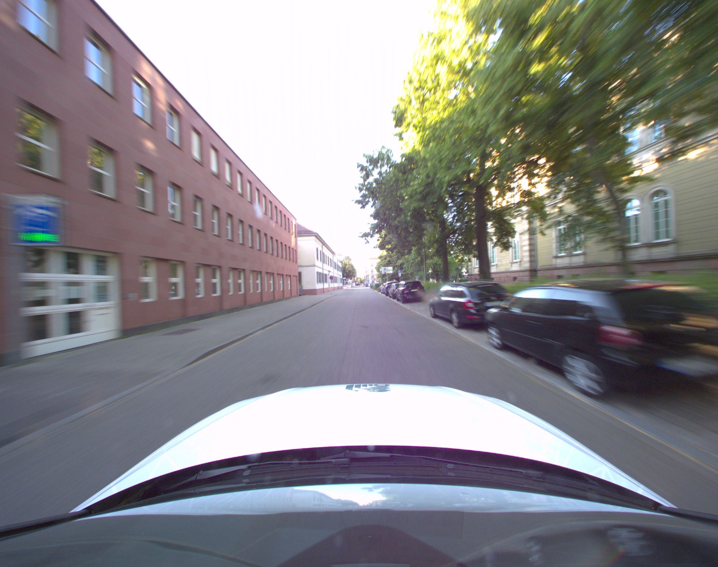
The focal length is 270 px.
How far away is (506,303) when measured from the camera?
5511 mm

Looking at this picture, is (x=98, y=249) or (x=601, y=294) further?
(x=98, y=249)

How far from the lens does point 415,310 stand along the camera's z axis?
14661 mm

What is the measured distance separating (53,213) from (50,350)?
3244 millimetres

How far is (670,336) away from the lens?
303 centimetres

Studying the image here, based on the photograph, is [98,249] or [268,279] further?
[268,279]

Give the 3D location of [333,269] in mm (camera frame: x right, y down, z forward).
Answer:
(-5687, -3083, 59852)

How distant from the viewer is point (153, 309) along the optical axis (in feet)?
31.2

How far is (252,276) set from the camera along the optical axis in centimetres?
1868

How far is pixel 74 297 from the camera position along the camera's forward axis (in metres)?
7.05

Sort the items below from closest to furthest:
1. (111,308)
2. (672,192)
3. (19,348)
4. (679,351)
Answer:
(679,351) < (19,348) < (111,308) < (672,192)

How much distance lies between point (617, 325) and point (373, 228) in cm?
1531

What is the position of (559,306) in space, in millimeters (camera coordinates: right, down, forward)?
(2976, 336, 3940)

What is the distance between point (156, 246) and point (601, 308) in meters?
12.1

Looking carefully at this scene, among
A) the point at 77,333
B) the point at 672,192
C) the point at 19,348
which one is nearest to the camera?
the point at 19,348

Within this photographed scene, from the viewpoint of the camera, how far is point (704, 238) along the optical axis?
14267 mm

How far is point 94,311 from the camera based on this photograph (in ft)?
24.8

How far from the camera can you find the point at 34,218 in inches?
216

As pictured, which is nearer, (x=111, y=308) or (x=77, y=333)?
(x=77, y=333)

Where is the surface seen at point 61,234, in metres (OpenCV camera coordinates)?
(-6.02, -0.99, 5.56)

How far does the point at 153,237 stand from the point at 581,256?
2894cm

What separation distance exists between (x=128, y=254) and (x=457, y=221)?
19914mm

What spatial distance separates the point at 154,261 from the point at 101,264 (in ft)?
5.85
